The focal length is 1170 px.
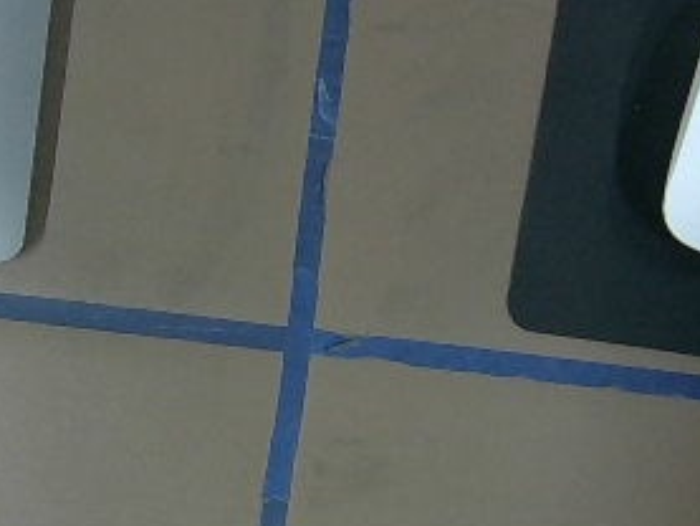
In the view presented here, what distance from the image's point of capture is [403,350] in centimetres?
44.9

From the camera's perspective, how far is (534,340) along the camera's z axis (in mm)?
455

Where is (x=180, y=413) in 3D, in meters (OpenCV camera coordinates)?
(-0.064, 0.057, 0.439)

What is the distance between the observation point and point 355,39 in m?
0.44

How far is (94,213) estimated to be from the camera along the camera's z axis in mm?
431

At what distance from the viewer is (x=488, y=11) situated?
1.462ft

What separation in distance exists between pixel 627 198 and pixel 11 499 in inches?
10.27

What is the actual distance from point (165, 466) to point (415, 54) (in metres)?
0.18

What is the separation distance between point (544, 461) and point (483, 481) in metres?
0.03

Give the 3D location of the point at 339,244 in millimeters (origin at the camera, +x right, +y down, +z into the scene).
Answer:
(-4, -7, 443)

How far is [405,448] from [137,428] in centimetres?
10.3

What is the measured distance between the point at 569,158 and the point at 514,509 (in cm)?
13.6

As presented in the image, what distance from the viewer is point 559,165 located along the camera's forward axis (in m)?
0.45

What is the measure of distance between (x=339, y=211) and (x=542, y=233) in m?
0.08

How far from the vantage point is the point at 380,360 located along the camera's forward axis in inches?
17.63

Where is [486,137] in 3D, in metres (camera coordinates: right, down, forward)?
(0.051, -0.047, 0.448)

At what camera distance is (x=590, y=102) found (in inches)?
17.80

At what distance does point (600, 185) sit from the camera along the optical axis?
0.45m
